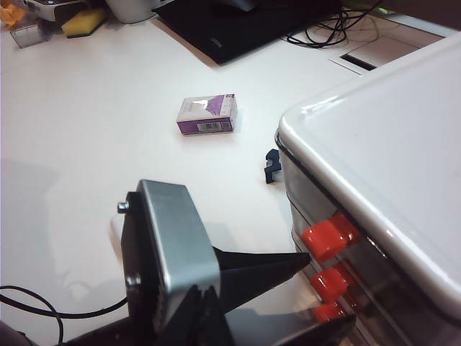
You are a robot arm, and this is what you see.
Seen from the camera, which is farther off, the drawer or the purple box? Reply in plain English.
Of the drawer and the purple box, the one with the larger depth is the purple box.
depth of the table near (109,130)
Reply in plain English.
Seen from the camera, the table lies at a depth of 51.0 cm.
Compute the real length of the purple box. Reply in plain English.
The longest measurement of the purple box is around 8.1 cm.
